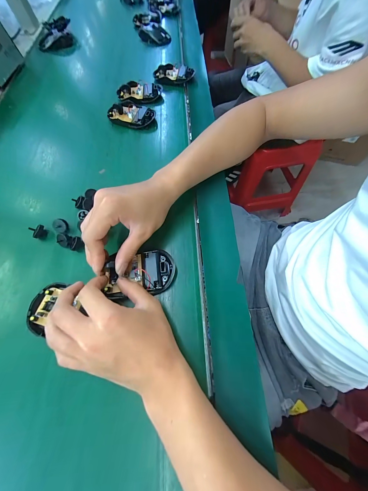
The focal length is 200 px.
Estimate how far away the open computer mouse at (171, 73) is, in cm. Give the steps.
Edges: (153, 72), (193, 76)
Actual span ≈ 9.2 cm
Apparent span = √((193 - 153)² + (76 - 72)²) = 40 px
Depth = focal length · actual span / apparent span = 200 · 9.2 / 40 = 46.0 cm
